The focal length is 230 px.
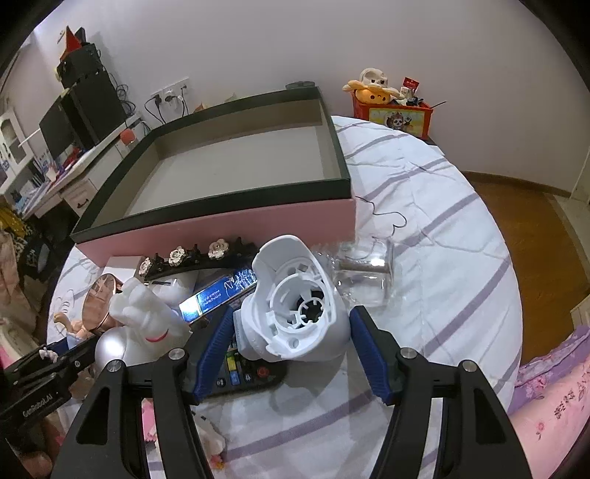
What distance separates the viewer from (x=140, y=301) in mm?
94

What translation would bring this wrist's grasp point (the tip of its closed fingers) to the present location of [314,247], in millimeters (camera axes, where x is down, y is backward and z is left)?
(-40, -28, -16)

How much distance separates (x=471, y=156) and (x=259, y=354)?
5.350ft

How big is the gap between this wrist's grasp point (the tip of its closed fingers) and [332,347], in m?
0.042

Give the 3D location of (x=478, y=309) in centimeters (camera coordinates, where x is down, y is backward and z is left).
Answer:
(3.8, -11.0, -12.7)

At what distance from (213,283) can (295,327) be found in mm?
78

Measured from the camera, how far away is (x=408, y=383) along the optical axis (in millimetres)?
56

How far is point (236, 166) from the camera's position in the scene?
0.248 meters

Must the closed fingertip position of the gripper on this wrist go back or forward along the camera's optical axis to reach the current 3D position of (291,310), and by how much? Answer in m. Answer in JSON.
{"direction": "back", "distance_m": 0.027}

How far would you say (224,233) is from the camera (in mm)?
148

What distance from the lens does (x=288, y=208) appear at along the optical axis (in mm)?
131

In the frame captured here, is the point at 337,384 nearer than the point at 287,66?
Yes

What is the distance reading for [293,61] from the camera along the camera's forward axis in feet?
2.478

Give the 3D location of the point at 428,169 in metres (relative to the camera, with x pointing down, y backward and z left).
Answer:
(-0.088, -0.197, -0.145)

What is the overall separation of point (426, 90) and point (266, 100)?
3.475 feet

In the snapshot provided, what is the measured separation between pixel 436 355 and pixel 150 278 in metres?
0.202

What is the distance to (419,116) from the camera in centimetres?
70.6

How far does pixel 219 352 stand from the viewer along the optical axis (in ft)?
0.285

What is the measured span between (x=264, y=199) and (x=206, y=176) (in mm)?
158

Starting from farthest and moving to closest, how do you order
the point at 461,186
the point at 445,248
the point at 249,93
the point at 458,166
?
the point at 458,166, the point at 249,93, the point at 461,186, the point at 445,248

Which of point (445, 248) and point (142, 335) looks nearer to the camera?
point (142, 335)

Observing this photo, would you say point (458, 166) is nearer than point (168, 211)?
No

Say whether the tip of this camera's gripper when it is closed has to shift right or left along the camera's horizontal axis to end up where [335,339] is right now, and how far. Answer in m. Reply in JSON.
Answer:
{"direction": "right", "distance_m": 0.017}

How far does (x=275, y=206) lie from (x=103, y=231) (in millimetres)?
159

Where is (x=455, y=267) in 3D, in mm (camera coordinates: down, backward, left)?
(11, -132, -118)

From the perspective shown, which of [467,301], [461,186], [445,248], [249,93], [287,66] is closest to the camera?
[467,301]

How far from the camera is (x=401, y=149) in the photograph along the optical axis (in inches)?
8.74
